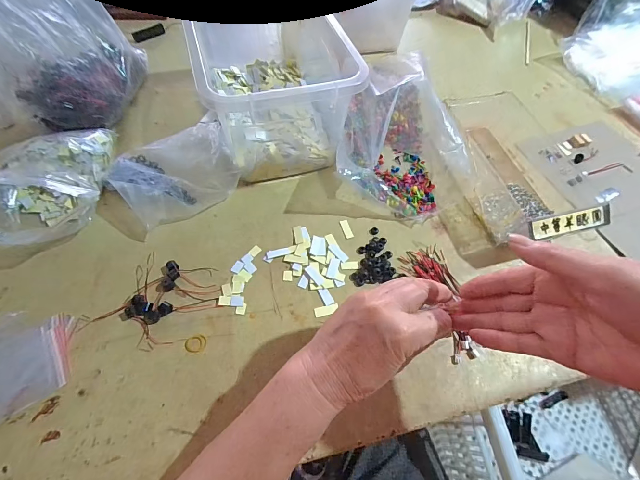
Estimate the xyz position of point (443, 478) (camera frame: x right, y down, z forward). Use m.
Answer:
(0.181, 0.348, 0.457)

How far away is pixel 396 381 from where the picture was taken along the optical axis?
326mm

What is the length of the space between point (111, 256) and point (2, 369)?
0.139 meters

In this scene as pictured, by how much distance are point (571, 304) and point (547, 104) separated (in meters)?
0.547

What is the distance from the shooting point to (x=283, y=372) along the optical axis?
0.824 ft

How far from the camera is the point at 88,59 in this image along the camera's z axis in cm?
42.9

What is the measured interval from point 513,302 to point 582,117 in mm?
542

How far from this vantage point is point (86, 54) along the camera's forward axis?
1.398ft

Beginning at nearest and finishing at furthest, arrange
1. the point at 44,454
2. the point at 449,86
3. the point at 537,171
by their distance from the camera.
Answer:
1. the point at 44,454
2. the point at 537,171
3. the point at 449,86

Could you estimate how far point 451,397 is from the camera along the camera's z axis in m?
0.320

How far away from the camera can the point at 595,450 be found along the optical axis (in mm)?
670

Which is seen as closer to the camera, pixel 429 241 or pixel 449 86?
pixel 429 241

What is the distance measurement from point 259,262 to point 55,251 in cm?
24.0

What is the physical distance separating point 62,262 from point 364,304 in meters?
0.359

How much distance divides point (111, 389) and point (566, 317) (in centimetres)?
39.4

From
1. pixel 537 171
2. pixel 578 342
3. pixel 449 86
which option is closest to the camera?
pixel 578 342

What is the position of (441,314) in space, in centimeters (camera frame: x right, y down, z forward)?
(9.5, 5.9, 24.8)

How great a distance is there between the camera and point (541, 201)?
0.464 meters

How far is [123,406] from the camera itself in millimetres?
296

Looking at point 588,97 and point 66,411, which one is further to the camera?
point 588,97

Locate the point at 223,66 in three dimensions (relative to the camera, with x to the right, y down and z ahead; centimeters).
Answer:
(-16.7, -30.0, 54.2)

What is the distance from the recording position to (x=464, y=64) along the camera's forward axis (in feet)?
2.149

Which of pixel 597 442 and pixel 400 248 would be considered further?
pixel 597 442
